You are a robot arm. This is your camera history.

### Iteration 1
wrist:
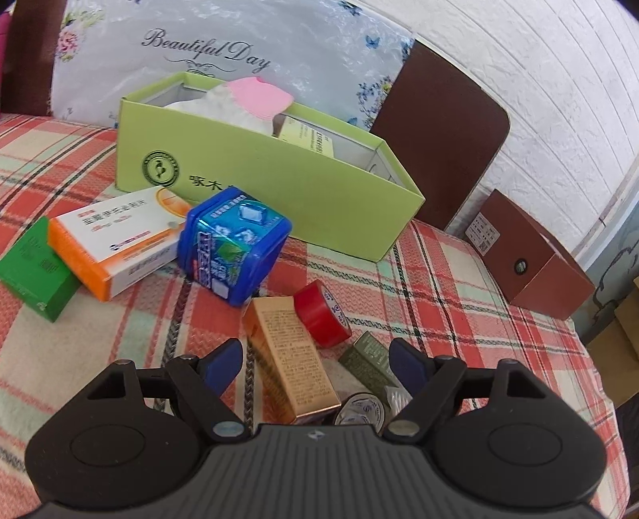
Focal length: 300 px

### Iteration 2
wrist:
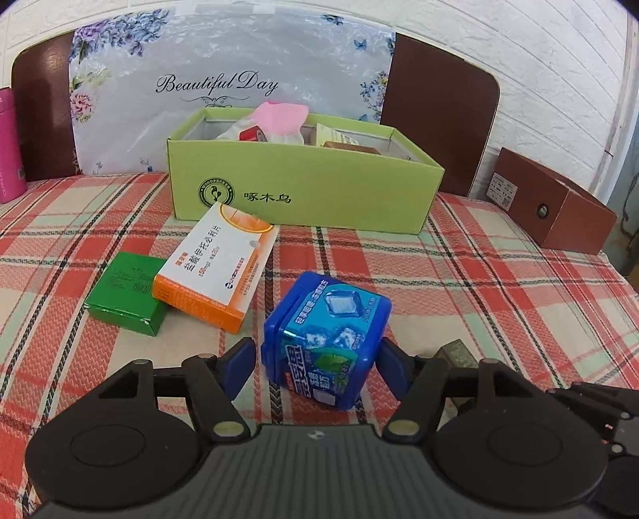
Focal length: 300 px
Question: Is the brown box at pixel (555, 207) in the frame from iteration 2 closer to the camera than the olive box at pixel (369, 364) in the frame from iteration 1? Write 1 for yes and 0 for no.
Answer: 0

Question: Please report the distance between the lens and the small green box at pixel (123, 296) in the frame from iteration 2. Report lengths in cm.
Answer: 17.7 cm.

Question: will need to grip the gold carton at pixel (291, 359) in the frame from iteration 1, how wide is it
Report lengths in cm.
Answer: 3.6 cm.

